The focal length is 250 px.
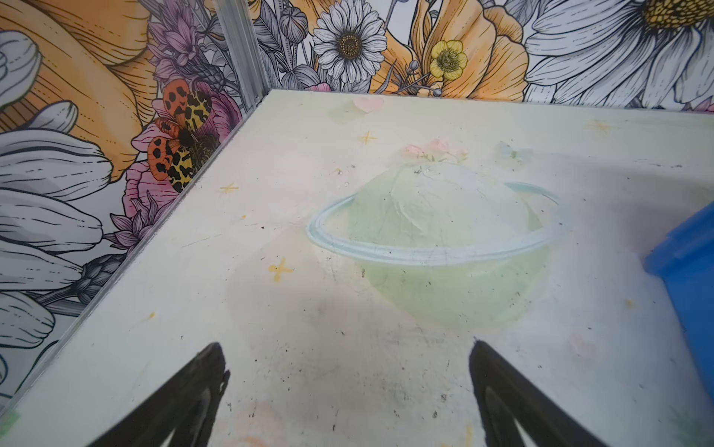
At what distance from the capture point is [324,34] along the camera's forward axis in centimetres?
43.6

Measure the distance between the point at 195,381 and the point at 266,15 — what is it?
1.730 feet

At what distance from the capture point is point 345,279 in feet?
0.757

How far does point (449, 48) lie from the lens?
408mm

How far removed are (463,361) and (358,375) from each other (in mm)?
78

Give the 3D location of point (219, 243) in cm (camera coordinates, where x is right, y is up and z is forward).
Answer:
(-13.6, -2.8, 26.3)

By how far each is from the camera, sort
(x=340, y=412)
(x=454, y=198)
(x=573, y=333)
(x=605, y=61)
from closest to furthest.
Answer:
(x=340, y=412), (x=573, y=333), (x=454, y=198), (x=605, y=61)

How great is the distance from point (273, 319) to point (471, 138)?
331 millimetres

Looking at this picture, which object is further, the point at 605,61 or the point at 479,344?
the point at 605,61

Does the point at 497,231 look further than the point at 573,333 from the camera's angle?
Yes

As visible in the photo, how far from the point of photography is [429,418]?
16.6 centimetres

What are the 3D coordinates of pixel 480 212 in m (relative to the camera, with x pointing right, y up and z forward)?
(0.141, 0.003, 0.270)

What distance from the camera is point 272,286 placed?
0.231 metres

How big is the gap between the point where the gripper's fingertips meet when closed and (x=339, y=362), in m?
0.109

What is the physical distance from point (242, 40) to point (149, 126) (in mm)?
237

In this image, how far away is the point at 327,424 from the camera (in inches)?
6.59

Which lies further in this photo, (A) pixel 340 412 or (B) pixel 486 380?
(A) pixel 340 412

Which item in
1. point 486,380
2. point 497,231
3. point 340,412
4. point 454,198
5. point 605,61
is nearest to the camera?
point 486,380

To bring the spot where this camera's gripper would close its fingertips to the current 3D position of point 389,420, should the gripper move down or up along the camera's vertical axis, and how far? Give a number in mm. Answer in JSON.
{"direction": "down", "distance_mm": 76}

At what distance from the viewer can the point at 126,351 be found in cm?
20.2

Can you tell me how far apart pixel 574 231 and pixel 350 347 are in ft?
0.801

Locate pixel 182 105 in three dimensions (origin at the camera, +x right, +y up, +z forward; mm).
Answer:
(-244, 150, 366)

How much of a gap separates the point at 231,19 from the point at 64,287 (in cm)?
42.7

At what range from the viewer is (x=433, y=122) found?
381 mm

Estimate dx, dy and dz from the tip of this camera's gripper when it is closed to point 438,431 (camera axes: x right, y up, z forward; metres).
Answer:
(0.059, -0.079, 0.068)

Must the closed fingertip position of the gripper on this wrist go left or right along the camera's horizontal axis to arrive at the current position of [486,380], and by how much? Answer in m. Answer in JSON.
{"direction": "right", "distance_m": 0.048}

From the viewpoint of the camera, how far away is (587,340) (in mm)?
189
